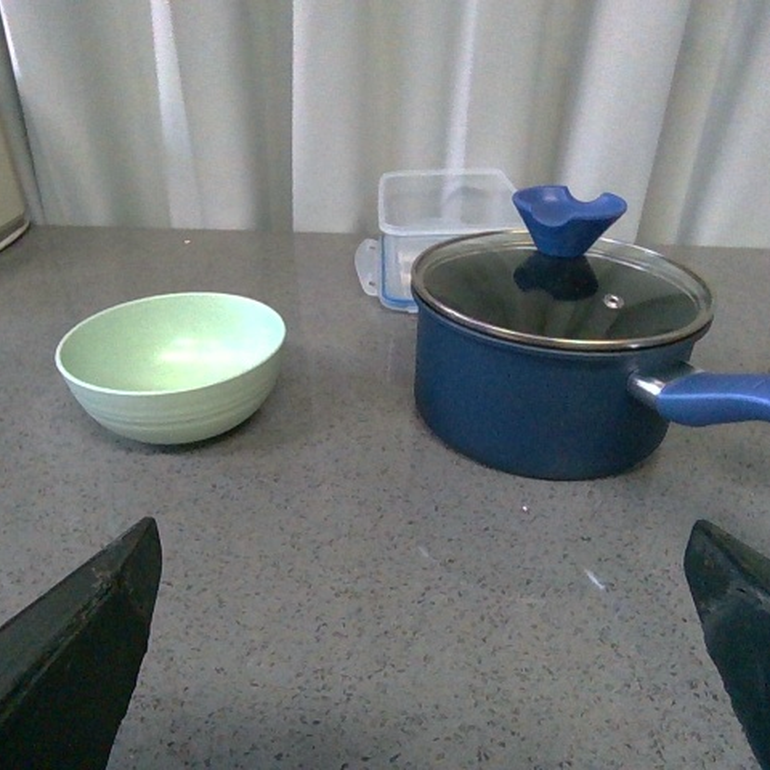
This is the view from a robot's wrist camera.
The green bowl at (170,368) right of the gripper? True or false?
False

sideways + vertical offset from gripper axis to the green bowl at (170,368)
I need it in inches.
Shift 5.3 in to the left and 5.1 in down.

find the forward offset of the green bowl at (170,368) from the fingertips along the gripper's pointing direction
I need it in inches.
Estimated 11.9 in.

